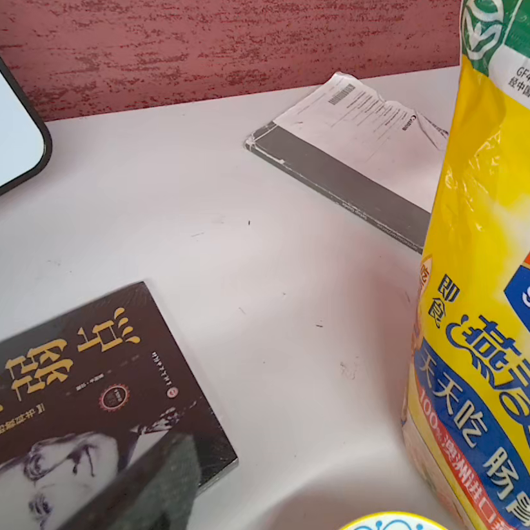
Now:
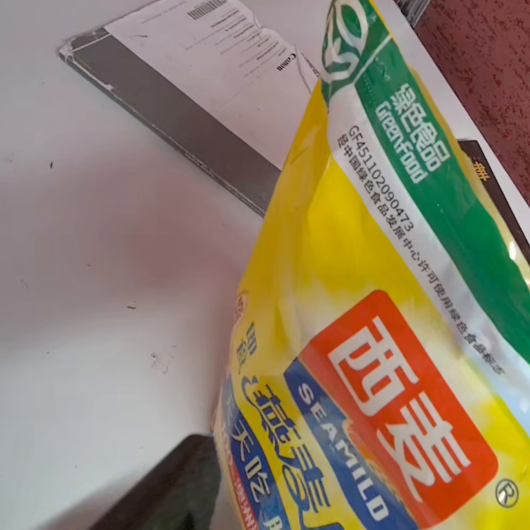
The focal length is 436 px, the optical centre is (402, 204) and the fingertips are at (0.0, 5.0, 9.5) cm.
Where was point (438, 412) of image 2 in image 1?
out of view
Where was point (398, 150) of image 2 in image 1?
out of view
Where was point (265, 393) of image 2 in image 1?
[478, 326]
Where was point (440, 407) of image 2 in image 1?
out of view
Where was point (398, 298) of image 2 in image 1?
out of view
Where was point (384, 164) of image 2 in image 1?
out of view
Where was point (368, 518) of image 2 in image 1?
out of view
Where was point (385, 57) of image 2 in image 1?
[524, 10]
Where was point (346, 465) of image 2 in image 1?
out of view
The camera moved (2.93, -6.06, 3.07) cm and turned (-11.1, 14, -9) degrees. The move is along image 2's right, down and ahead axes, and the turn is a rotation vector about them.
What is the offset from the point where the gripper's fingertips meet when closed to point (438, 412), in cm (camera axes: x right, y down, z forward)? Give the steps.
In image 1: out of view, so can't triangulate
Depth by eye ~ 13.4 cm
Right of the camera ~ 1.1 cm
Down from the camera ~ 6.0 cm
Offset = (right, down, depth) - fingertips = (1.1, 6.0, 13.4) - (0.0, 5.0, 9.5) = (1.1, 1.0, 3.9) cm
Between the fingers? no
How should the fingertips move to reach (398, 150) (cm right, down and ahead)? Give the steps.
In image 1: out of view, so can't triangulate
Depth by eye ~ 13.8 cm
Right of the camera = (x - centre x) * depth / focal length = (398 - 402) * 13.8 / 436 = -0.1 cm
Down from the camera = (y - centre y) * depth / focal length = (150 - 204) * 13.8 / 436 = -1.7 cm
Offset = (right, down, depth) - fingertips = (-0.1, -1.7, 13.8) - (0.0, 5.0, 9.5) = (-0.1, -6.7, 4.3) cm
Between the fingers? no
